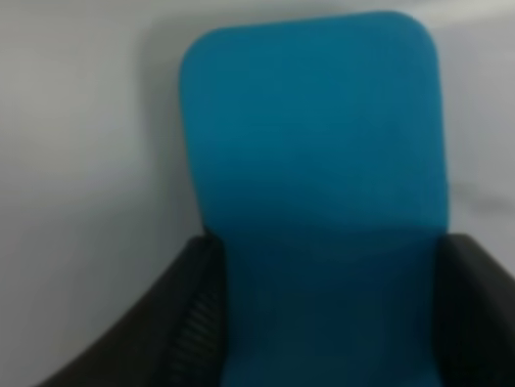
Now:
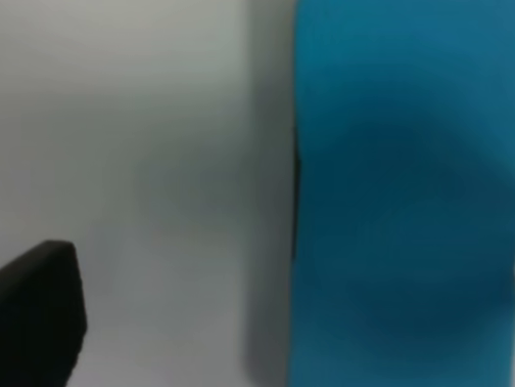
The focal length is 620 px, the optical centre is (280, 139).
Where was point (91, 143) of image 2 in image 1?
out of view
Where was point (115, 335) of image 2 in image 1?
out of view
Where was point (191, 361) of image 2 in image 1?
out of view
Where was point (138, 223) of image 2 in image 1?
out of view
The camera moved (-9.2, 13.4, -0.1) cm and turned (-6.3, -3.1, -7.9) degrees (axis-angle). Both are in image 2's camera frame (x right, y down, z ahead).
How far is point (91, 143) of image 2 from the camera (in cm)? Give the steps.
In image 1: out of view, so can't triangulate
Estimated depth ≈ 13.5 cm
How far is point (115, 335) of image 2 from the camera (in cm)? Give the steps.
In image 1: out of view, so can't triangulate
Estimated depth ≈ 14.1 cm
